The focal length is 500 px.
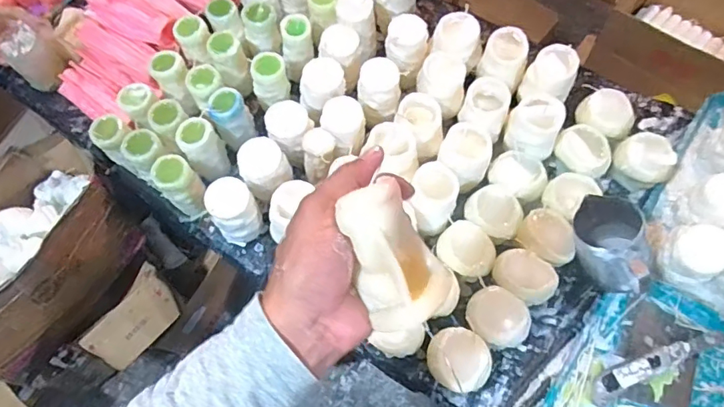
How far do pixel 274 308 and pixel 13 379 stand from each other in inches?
31.13

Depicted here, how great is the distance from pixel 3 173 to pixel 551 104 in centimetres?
91.5

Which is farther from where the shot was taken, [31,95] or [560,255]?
[31,95]

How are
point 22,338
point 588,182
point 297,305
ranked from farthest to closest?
1. point 22,338
2. point 588,182
3. point 297,305

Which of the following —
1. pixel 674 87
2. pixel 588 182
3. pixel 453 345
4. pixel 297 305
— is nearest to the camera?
pixel 297 305

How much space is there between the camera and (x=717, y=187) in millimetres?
628

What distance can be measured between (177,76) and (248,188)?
9.16 inches

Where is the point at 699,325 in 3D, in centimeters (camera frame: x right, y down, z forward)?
(43.6, 15.8, 64.6)

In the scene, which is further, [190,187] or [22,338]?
[22,338]

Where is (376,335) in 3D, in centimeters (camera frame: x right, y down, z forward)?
(1.8, 16.2, 61.6)

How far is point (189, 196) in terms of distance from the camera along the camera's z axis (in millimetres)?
706

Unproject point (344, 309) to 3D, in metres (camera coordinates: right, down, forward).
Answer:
(-0.011, 0.065, 0.305)

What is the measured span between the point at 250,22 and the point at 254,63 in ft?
0.286

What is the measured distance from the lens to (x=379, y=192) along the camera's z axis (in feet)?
0.930

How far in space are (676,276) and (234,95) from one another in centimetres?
64.4

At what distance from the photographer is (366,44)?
2.540 ft

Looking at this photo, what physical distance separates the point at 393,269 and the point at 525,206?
478 mm

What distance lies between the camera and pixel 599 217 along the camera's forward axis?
684 millimetres

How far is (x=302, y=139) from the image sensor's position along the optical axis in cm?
68.9

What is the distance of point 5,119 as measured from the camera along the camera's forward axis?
1336 mm

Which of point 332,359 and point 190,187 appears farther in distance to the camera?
point 190,187

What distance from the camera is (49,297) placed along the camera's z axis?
803 millimetres

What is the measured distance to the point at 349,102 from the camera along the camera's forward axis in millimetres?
710
